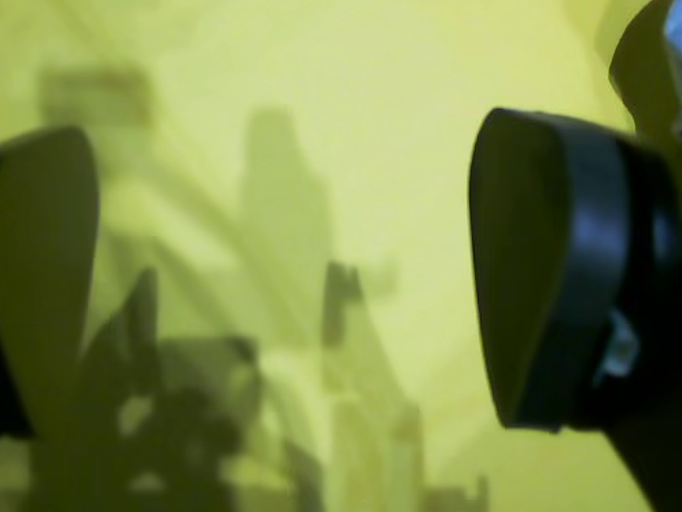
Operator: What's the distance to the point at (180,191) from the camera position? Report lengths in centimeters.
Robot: 29.8cm
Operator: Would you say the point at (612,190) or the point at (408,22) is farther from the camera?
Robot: the point at (408,22)
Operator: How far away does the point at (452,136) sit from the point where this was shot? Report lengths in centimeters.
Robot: 29.2cm
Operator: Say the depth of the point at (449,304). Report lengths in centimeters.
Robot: 29.7cm
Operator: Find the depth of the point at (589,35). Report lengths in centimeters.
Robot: 28.7cm
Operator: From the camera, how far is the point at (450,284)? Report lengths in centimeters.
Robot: 29.6cm
